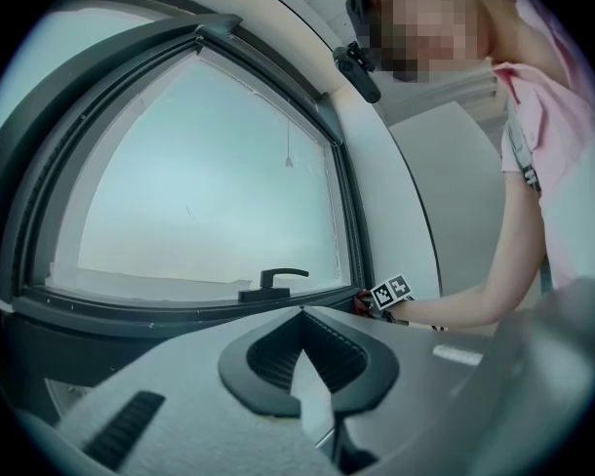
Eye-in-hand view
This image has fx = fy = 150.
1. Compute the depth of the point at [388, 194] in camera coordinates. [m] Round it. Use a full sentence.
In camera coordinates, the point at [388, 194] has a depth of 0.58 metres.
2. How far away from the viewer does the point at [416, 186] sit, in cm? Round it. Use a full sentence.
The point at [416, 186] sits 50 centimetres from the camera.
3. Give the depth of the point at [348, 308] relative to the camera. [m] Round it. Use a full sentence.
The point at [348, 308] lies at roughly 0.45 metres from the camera.
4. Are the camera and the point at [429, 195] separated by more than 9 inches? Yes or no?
yes
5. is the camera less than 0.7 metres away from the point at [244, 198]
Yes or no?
yes
